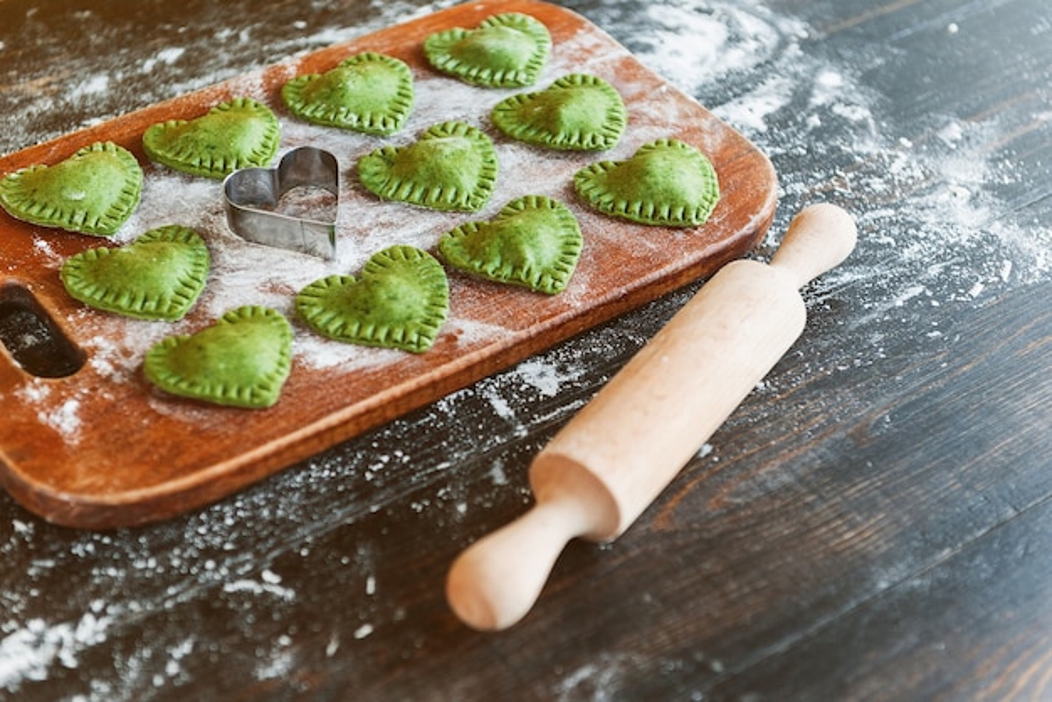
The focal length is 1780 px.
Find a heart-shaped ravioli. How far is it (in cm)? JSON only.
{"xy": [382, 301], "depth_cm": 85.7}
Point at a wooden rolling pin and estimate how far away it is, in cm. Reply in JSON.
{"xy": [651, 420], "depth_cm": 78.1}
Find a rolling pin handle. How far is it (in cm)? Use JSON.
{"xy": [513, 565], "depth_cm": 73.3}
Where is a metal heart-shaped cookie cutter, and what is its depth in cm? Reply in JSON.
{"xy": [269, 192], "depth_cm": 94.3}
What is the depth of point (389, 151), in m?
0.951
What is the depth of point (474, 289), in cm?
88.6
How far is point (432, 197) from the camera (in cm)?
92.5
